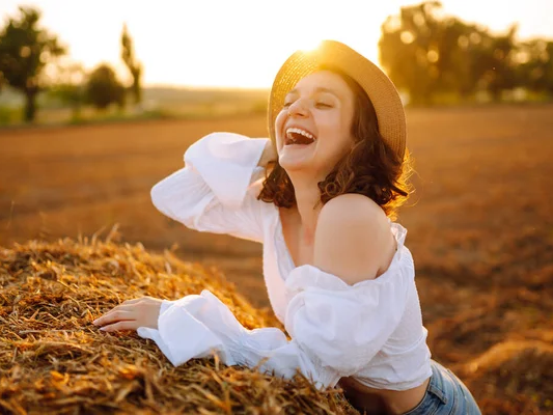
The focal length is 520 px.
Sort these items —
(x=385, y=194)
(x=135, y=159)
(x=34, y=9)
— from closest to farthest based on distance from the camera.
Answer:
(x=385, y=194)
(x=135, y=159)
(x=34, y=9)

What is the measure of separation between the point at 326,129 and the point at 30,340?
1508mm

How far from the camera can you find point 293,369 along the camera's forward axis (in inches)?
75.6

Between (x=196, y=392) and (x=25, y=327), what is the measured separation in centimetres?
92

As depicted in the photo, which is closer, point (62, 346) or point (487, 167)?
point (62, 346)

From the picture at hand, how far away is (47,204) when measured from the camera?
10821 millimetres

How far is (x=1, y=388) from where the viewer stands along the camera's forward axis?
1700mm

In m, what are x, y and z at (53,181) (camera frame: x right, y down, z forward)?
(-5.98, -0.71, 13.84)

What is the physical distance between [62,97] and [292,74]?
234 feet

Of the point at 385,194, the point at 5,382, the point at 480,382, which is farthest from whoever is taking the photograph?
the point at 480,382

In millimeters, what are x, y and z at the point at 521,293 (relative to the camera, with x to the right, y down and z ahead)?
(2588, 905, 5582)

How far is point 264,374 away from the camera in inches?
76.0

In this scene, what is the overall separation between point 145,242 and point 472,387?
5447 mm

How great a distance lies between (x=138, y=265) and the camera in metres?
3.27

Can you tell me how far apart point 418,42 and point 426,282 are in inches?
143

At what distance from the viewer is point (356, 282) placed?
1.90m

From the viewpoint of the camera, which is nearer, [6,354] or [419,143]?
[6,354]

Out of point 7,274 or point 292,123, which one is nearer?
point 292,123

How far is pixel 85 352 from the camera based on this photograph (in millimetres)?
1967

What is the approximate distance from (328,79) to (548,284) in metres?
4.73

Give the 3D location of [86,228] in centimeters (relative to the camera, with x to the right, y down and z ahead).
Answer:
(-315, 35, 856)

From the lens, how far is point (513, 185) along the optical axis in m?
11.4

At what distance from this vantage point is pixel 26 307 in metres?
2.43
